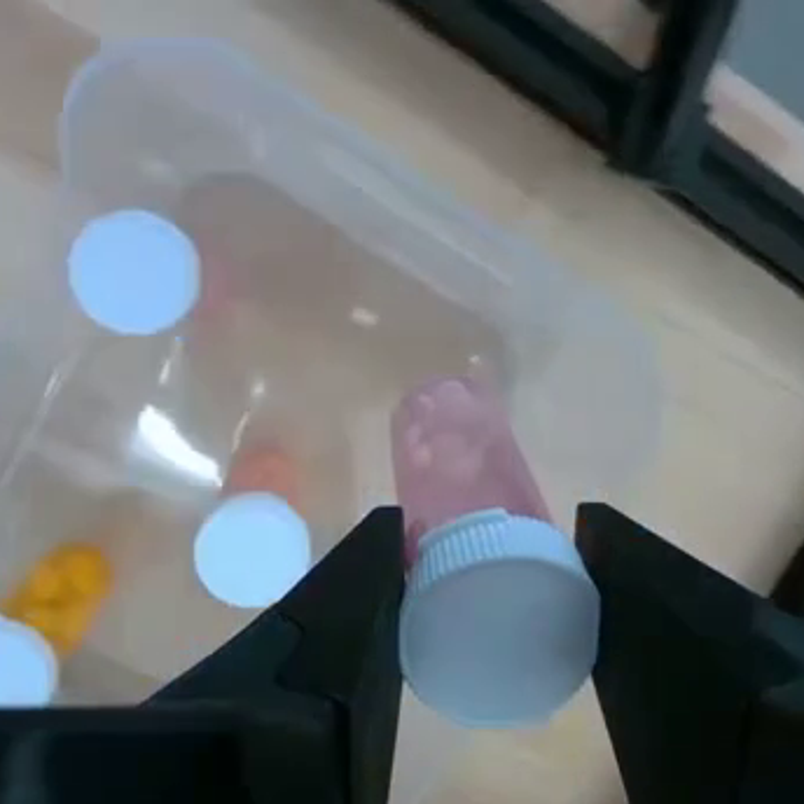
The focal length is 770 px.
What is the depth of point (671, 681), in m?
0.074
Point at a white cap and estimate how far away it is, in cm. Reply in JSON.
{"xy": [501, 594], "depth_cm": 8.8}
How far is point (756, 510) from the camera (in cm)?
26.5
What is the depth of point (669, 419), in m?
0.256
